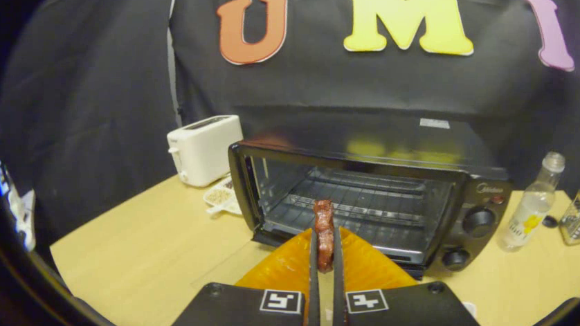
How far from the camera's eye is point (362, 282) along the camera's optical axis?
0.270 ft

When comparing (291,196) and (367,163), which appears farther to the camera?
(291,196)

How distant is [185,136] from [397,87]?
585mm

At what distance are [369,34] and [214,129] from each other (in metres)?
0.531

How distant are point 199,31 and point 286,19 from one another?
366 mm

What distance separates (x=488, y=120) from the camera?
1.314ft

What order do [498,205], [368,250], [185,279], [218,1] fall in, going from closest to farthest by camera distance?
[368,250] < [498,205] < [185,279] < [218,1]

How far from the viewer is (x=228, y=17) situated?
1.938 feet

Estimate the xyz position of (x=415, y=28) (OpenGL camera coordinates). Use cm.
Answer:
(31.0, 39.0, -40.0)

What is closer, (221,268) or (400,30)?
(221,268)

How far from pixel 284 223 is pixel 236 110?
0.525m

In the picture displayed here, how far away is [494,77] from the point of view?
34.4cm

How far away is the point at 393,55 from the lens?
1.508 feet

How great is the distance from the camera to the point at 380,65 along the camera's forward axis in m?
0.485

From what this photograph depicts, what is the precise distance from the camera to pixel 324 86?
0.573m

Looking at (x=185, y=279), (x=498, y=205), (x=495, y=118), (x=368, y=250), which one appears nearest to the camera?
(x=368, y=250)

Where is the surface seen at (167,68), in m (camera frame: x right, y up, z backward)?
(-0.554, 0.441, -0.786)

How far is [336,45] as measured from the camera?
513 mm

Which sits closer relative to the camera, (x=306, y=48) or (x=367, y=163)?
(x=367, y=163)

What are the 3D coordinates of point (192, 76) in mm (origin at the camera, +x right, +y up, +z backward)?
(-395, 369, -755)

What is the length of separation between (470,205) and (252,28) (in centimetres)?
75.0

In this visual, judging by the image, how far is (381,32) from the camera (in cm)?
44.8

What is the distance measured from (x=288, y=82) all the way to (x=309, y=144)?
0.413 m
